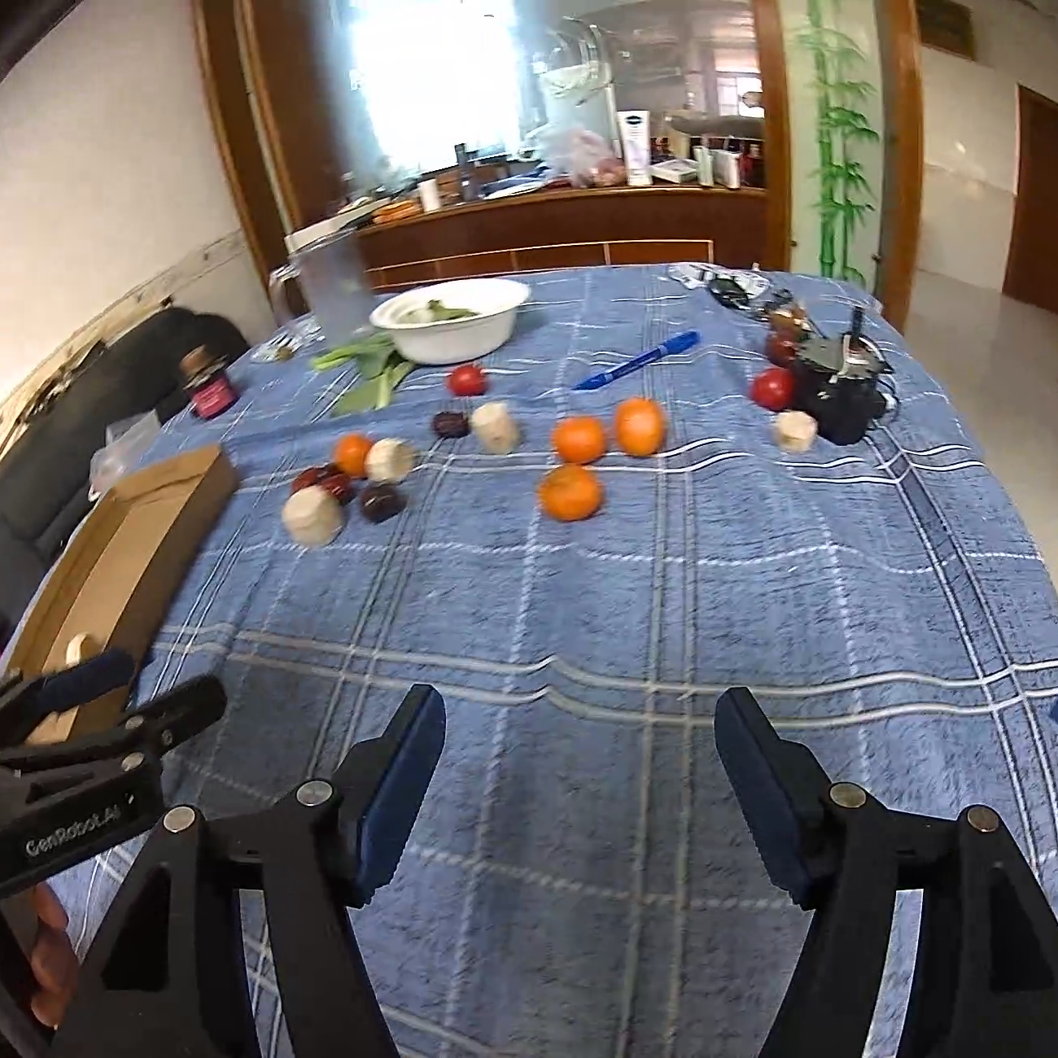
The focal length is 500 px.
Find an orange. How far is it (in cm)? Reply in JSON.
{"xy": [569, 490], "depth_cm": 26.1}
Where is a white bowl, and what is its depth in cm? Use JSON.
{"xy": [474, 336], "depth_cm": 40.5}
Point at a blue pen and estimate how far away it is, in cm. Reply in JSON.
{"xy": [687, 339], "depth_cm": 40.2}
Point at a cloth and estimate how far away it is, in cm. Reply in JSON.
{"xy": [578, 898], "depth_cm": 14.8}
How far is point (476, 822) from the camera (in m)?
0.171
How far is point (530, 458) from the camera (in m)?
0.321
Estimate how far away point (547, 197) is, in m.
0.782
